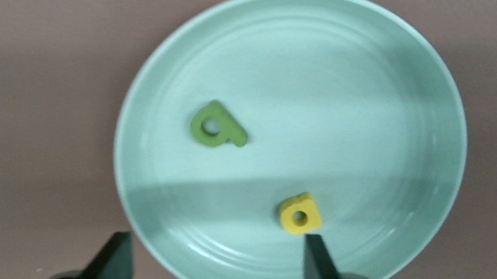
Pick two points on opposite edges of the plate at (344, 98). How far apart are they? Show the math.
Real size ~ 19.4 cm
Edges: (122, 203), (456, 89)
Size in the image = sqrt((456 - 122)**2 + (203 - 89)**2) = 353 px
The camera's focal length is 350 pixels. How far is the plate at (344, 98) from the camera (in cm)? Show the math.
Depth = focal length * real size / size in the image = 350 * 19.4 / 353 = 19.2 cm
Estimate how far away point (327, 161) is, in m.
0.221
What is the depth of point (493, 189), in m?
0.232
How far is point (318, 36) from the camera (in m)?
0.193
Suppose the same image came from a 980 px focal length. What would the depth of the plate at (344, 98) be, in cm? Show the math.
Depth = focal length * real size / size in the image = 980 * 19.4 / 353 = 53.9 cm
